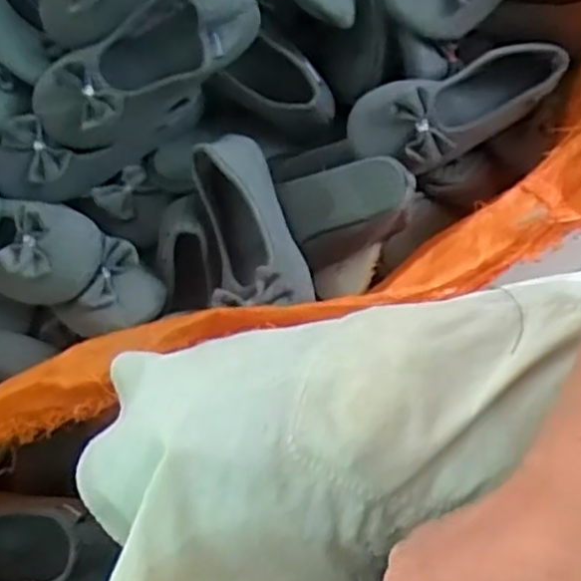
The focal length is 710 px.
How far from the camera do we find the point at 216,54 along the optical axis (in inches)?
27.68

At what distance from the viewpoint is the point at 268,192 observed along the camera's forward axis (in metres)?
0.71

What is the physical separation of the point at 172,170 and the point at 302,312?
0.32m

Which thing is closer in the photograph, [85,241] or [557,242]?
[557,242]

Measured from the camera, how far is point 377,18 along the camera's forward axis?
77.4cm

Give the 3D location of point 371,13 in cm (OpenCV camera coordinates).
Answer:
(8.8, -30.4, 77.4)

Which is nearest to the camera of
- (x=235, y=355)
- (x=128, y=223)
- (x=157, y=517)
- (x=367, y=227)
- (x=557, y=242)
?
(x=157, y=517)

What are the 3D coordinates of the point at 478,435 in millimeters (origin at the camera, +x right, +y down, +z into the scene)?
(96, 74, 367)

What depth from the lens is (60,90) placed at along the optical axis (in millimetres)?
710

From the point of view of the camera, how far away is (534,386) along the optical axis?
37.1cm

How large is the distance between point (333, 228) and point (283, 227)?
1.94 inches

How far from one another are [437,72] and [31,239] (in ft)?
1.58

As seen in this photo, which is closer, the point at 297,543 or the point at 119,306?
the point at 297,543

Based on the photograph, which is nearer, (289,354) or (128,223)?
(289,354)

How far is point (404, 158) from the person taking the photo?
2.311 ft

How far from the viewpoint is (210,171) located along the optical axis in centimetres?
69.6

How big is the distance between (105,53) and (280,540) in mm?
548

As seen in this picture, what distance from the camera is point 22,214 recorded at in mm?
689

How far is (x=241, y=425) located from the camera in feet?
1.17

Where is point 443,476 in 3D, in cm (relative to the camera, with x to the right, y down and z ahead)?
(7.8, 9.5, 36.5)

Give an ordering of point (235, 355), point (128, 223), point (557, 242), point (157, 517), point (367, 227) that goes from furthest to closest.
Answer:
point (128, 223) → point (367, 227) → point (557, 242) → point (235, 355) → point (157, 517)

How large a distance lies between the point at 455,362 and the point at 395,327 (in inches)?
1.50

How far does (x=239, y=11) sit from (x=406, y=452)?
53.9 cm
